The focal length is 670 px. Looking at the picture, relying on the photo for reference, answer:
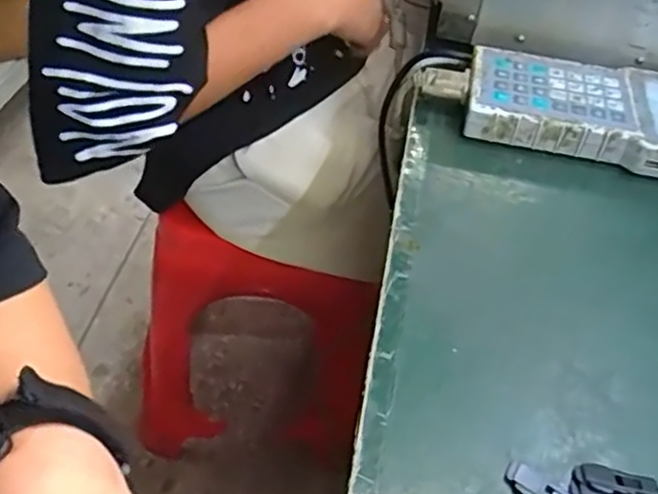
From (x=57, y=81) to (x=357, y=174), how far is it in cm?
29.5

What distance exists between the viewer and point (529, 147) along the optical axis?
49.1 centimetres

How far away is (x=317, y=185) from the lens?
0.687 m

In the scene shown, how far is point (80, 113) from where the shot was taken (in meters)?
0.526

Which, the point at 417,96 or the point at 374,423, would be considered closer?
the point at 374,423

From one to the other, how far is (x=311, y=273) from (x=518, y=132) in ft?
1.186

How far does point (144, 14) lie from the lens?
1.578 feet

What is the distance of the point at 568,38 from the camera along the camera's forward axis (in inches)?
21.47

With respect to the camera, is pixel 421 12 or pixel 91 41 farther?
pixel 421 12

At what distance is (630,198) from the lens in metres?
0.470

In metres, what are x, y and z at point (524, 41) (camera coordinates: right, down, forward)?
(0.162, -0.170, 0.539)

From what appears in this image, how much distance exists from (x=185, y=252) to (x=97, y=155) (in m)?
0.286

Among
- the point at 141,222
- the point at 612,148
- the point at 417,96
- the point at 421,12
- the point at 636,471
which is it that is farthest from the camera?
the point at 141,222

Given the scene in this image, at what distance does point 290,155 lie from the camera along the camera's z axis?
0.681 meters

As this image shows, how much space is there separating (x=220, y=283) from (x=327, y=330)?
0.480ft

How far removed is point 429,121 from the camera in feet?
1.721

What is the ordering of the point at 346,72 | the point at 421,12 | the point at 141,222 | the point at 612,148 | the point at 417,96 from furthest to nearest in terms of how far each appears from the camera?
the point at 141,222
the point at 346,72
the point at 421,12
the point at 417,96
the point at 612,148

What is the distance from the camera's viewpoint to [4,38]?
4.321 ft

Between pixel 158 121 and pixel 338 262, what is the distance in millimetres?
302

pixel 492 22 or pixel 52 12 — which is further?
pixel 492 22

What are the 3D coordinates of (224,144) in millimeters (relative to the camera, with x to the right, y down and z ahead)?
(-114, -113, 737)

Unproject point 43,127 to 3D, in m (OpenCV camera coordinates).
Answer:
(-0.227, -0.096, 0.542)

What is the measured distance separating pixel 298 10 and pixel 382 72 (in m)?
0.282
